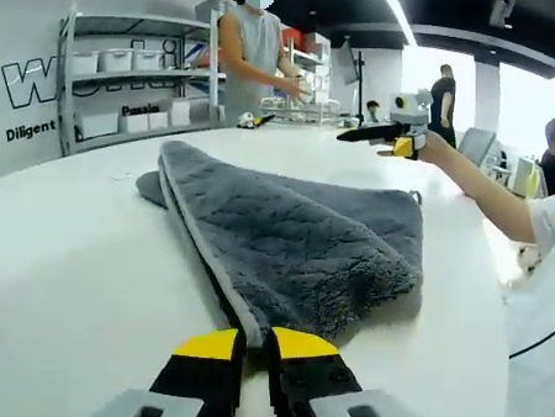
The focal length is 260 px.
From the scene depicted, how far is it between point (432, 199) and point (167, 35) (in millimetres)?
3208

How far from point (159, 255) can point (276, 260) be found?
0.106 m

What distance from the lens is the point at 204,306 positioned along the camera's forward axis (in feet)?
0.509

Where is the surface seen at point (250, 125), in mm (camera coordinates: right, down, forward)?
(-137, -448, 1353)

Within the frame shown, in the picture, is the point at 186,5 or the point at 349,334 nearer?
the point at 349,334

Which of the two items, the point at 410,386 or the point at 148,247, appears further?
the point at 148,247

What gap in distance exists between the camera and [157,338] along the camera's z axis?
4.90 inches

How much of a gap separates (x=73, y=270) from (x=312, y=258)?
0.196 m

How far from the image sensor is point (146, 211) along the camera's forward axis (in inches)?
11.55

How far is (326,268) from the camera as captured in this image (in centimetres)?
15.4

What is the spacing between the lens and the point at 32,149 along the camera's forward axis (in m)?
1.561

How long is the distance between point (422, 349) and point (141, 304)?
0.593 feet

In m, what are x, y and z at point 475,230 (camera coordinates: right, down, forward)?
(0.273, 0.027, 0.282)

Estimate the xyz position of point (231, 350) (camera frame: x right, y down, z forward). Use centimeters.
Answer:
(-1.6, 5.3, 8.7)

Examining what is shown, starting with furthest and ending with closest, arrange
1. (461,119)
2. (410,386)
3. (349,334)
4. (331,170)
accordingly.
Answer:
(461,119)
(331,170)
(349,334)
(410,386)

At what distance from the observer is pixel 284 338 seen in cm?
9.7

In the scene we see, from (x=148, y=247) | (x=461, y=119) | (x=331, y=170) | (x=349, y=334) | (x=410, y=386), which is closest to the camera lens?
(x=410, y=386)

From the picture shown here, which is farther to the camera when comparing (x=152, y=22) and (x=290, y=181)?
(x=152, y=22)

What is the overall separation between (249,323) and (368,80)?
22.117 feet

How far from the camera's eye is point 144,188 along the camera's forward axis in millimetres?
342

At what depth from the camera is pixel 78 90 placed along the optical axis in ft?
5.885

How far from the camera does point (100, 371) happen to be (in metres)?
0.093

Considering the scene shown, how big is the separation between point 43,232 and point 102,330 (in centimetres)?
20.7
